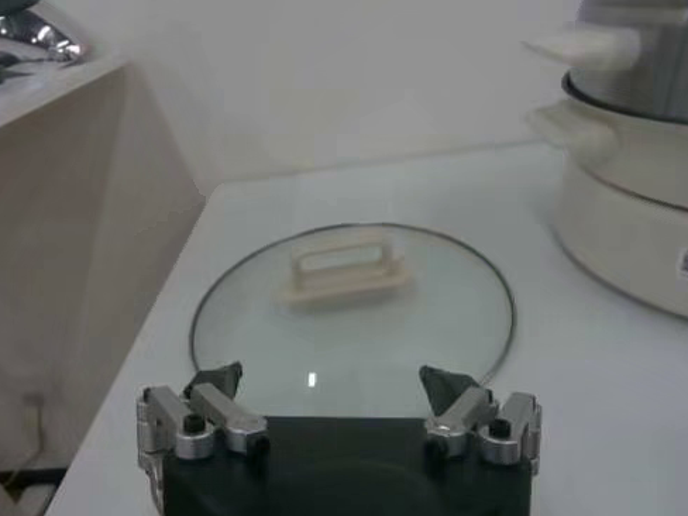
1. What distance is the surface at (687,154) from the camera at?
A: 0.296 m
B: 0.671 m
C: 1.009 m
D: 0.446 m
A
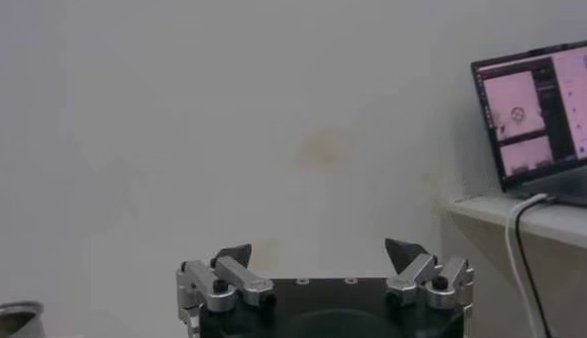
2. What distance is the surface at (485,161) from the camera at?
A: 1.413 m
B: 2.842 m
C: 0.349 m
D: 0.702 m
D
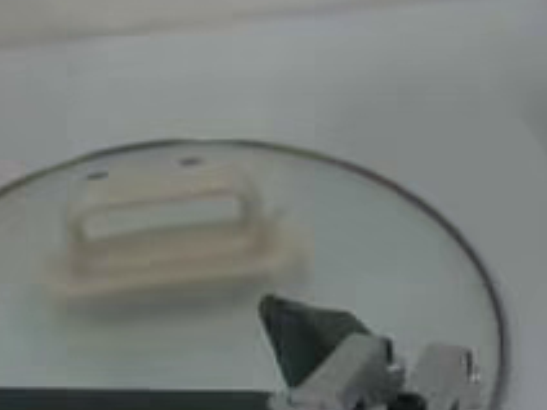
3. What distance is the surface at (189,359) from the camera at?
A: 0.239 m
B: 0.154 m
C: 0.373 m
C
